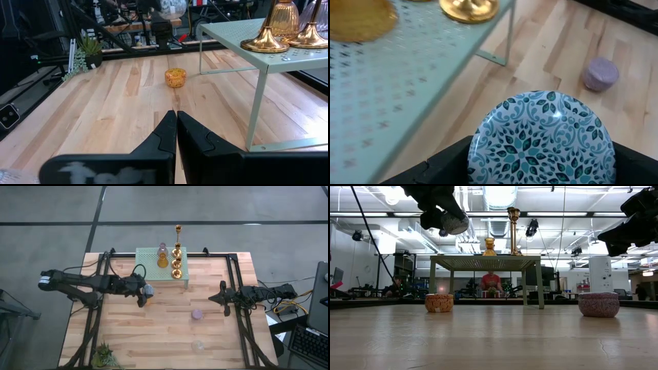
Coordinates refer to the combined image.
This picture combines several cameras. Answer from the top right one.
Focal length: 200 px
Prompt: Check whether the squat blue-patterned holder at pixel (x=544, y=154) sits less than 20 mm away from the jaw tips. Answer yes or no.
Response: no

